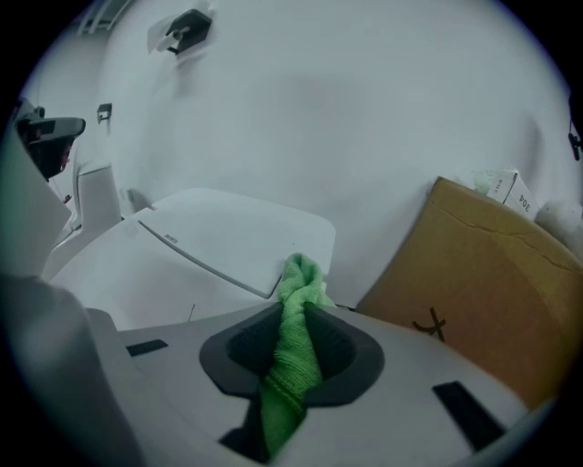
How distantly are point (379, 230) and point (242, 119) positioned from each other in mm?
503

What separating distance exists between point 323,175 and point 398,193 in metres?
0.206

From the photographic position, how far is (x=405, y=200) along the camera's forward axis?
30.8 centimetres

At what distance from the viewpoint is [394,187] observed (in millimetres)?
301

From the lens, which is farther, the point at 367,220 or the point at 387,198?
the point at 367,220

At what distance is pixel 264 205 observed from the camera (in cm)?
28.7

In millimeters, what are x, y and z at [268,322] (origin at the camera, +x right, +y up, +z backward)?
(-19, -62, -85)

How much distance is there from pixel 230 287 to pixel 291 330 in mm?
74

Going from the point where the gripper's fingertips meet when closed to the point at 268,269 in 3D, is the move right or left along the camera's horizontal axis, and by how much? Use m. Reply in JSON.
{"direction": "left", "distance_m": 0.024}

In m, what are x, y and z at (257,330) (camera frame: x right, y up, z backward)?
(-0.023, -0.060, -0.073)

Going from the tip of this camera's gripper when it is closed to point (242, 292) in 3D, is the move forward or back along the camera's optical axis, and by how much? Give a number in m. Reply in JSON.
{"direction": "forward", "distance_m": 0.020}

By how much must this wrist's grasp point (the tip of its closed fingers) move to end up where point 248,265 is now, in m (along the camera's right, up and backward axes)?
(-0.048, 0.015, -0.048)

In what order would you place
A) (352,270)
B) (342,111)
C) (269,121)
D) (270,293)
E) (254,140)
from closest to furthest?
(270,293) < (342,111) < (269,121) < (254,140) < (352,270)

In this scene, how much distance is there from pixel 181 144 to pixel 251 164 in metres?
0.329

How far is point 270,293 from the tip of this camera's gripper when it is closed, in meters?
0.031

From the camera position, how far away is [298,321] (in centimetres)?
9.8

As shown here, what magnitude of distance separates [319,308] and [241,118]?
459mm

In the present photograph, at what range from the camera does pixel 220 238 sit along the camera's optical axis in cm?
18.5

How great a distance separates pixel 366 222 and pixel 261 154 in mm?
352

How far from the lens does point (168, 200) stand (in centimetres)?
26.4

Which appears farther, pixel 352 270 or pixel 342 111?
pixel 352 270

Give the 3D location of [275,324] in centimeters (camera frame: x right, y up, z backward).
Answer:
(-1.5, -7.0, -9.4)

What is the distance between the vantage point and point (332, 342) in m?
0.069

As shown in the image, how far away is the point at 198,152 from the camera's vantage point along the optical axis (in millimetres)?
382

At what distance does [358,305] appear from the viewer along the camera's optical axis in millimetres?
537

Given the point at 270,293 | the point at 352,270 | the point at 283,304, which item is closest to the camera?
the point at 283,304
